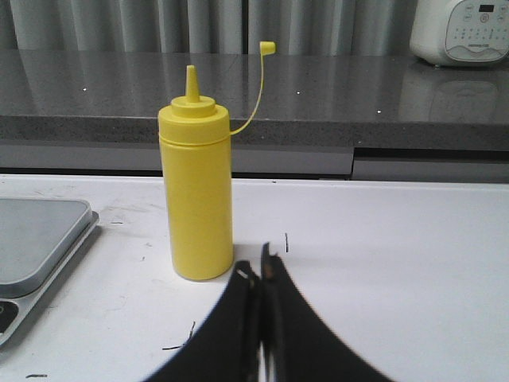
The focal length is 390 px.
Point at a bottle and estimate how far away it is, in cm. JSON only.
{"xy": [195, 134], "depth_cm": 32.0}
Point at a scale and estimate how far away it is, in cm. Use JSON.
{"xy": [43, 232], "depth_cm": 39.7}
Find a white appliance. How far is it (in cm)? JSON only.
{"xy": [455, 32], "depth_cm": 82.5}
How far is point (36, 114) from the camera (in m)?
0.564
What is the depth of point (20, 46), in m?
1.127
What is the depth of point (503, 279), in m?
0.393
